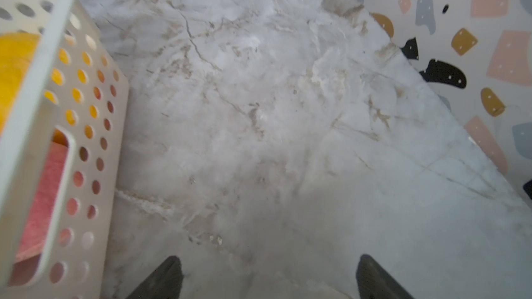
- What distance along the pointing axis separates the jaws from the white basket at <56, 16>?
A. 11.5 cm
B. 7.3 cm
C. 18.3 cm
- B
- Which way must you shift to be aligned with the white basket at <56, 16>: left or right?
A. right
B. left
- B
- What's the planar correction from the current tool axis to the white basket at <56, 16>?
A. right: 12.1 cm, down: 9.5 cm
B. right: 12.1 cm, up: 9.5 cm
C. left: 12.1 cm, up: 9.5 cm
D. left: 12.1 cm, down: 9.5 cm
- C
